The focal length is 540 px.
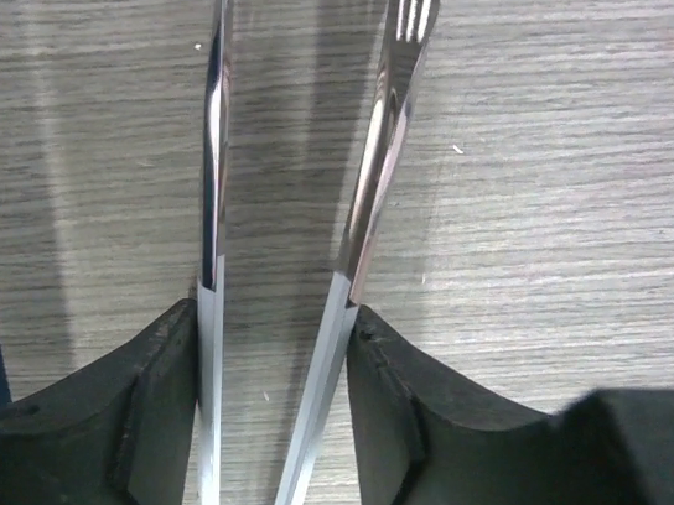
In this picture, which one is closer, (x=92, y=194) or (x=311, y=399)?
(x=92, y=194)

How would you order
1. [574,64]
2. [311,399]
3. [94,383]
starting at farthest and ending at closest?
[311,399], [574,64], [94,383]

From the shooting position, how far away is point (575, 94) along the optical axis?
0.455 feet

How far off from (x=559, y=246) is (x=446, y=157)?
4.1 centimetres

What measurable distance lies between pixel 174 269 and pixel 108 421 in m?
0.076

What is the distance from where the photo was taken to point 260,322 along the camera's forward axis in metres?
0.150

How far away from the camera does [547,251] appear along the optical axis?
0.152 m

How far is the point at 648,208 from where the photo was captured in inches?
5.95

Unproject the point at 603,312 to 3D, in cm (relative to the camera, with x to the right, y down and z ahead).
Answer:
(7.5, 1.7, 16.0)

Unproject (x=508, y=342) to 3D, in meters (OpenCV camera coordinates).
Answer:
(0.049, 0.026, 0.161)

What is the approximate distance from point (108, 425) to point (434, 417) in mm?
44

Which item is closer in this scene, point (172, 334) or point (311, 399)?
point (172, 334)

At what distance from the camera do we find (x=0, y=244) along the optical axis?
0.135m

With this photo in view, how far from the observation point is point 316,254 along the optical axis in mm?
145

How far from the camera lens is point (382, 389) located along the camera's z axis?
96 millimetres

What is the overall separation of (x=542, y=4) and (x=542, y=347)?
0.092 m

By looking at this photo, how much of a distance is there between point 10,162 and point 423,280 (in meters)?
0.113

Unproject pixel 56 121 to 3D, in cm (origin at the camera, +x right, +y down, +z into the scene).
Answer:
(-7.0, -3.3, 12.6)

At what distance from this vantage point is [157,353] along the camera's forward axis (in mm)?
102

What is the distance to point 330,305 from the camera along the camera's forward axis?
0.150 metres

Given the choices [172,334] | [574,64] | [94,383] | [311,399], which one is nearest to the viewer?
[94,383]

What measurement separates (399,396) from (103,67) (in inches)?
4.00

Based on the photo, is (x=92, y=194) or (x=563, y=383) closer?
(x=92, y=194)
